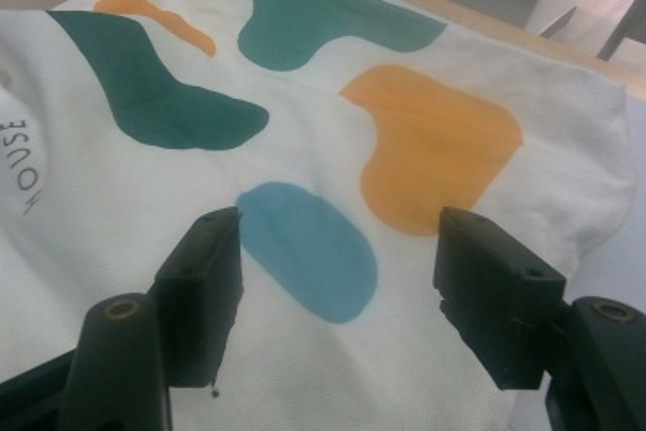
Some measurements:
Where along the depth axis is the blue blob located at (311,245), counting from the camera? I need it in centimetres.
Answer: 16.5cm
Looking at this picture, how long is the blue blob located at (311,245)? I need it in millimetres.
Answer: 70mm
